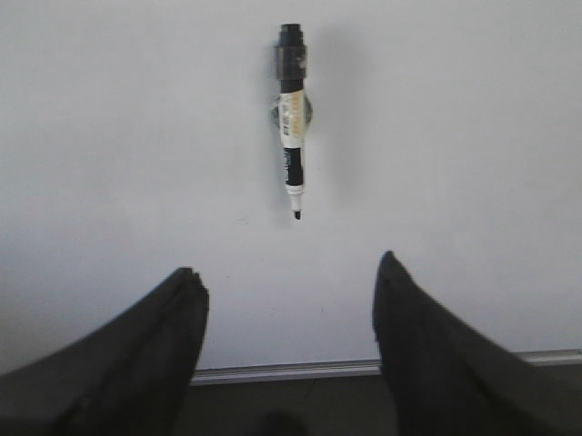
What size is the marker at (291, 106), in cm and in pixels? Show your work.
Actual size ≈ 12.5 cm
Endpoints: (291, 24), (291, 204)
Size in the image = 204 - 24 = 180 px
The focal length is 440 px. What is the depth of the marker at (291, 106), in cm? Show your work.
Depth = focal length × actual size / size in the image = 440 × 12.5 / 180 = 30.6 cm
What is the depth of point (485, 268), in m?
0.386
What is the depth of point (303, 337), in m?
0.410
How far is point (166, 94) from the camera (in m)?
0.318
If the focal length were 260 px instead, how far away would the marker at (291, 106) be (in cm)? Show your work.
Depth = focal length × actual size / size in the image = 260 × 12.5 / 180 = 18.1 cm
